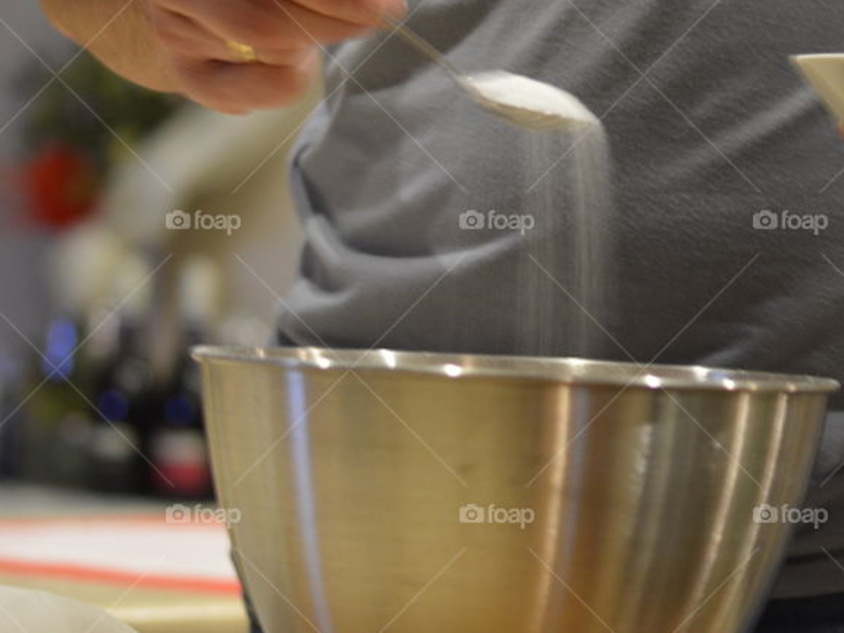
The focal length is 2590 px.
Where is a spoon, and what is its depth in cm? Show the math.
Position in the image: (507, 91)
Opposite edges: (380, 24), (595, 124)
Span in pixels = √((595 - 380)² + (124 - 24)²) = 237 px
Actual span ≈ 9.6 cm
Depth = focal length · actual span / span in pixels = 2590 · 9.6 / 237 = 104.9 cm
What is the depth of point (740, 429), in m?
0.866
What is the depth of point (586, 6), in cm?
110.3
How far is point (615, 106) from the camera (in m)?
1.099
